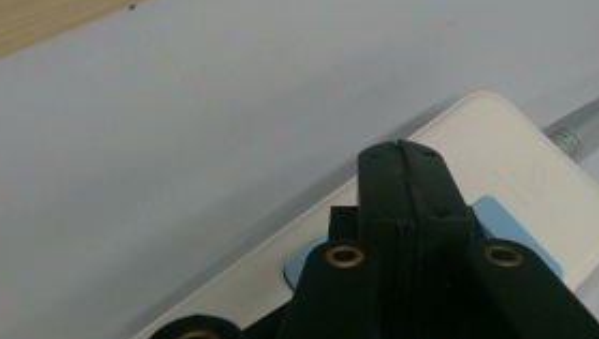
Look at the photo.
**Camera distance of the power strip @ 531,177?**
About 15.0 centimeters.

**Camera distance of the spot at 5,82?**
About 20.8 centimeters.

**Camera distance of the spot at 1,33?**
About 24.5 centimeters.

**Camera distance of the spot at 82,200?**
About 18.6 centimeters.

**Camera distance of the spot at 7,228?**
About 18.3 centimeters.

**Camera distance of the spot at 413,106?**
About 19.6 centimeters.

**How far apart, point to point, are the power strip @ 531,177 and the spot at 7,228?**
About 18.7 centimeters.

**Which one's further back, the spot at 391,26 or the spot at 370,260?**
the spot at 391,26

